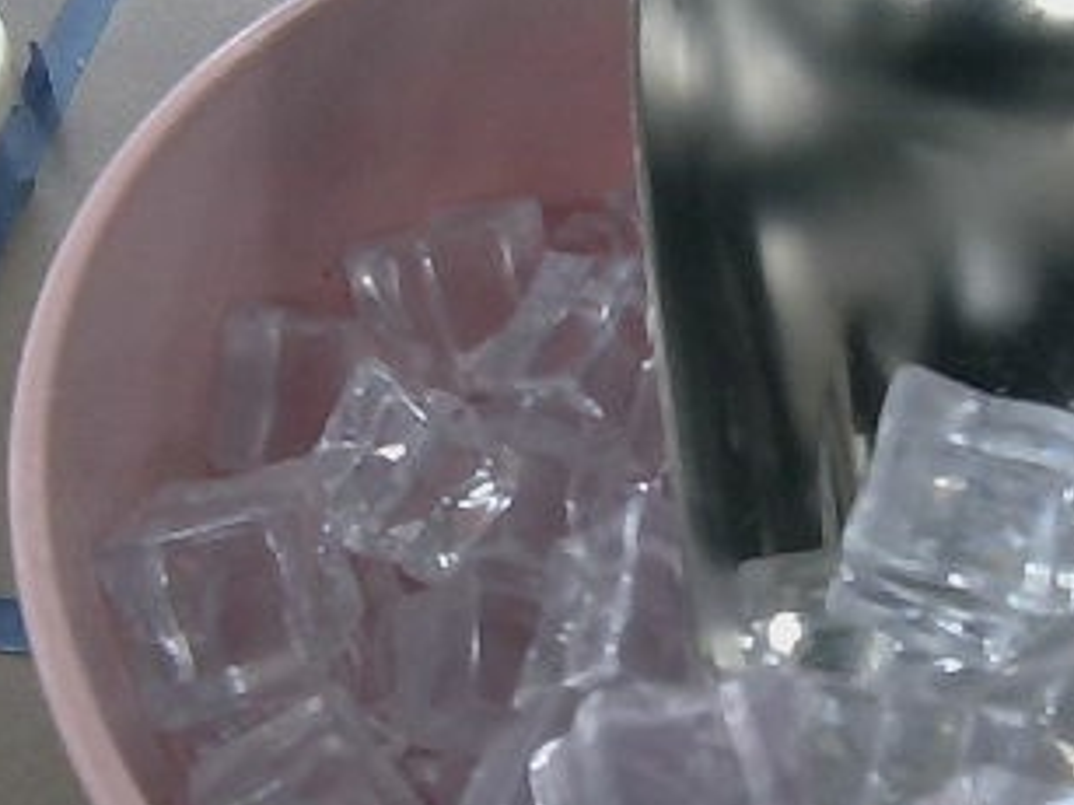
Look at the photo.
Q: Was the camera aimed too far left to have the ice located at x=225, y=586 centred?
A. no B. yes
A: A
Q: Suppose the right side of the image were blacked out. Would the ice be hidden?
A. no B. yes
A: A
